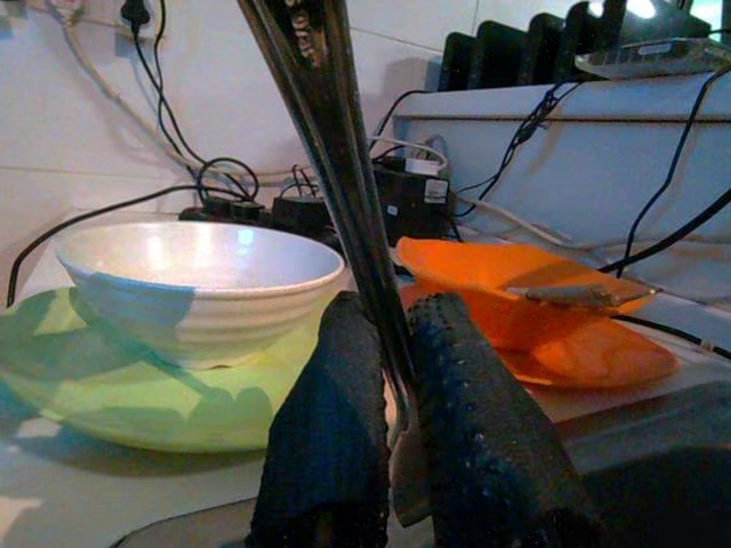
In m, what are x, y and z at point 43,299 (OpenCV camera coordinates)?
(-0.210, 0.018, 0.299)

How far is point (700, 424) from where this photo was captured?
296 millimetres

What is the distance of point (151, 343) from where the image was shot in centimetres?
24.0

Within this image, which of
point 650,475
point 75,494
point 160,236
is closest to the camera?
point 75,494

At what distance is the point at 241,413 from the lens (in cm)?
23.2

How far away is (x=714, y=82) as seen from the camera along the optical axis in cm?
39.1

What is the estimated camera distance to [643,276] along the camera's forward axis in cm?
47.0

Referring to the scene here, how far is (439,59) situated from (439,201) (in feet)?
1.174

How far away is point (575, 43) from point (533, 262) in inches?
13.65

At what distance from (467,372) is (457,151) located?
0.717 m

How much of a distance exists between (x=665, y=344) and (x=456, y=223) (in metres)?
0.373

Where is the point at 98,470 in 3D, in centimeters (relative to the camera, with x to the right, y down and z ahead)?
(-11.2, 8.5, 19.3)

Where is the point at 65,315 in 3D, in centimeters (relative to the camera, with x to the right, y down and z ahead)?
(-19.4, 2.9, 29.6)

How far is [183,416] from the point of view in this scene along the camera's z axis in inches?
8.88

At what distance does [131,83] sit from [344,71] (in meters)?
0.695

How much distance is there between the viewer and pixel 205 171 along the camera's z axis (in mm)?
715

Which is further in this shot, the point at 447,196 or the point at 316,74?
the point at 447,196

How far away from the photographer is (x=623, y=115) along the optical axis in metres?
0.468

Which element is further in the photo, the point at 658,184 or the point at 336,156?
the point at 658,184

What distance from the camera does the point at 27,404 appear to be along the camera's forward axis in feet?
0.692

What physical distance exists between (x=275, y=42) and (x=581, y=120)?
54.6 centimetres

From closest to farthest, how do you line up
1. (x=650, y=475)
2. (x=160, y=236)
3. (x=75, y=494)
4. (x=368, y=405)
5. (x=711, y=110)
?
(x=368, y=405)
(x=75, y=494)
(x=650, y=475)
(x=160, y=236)
(x=711, y=110)
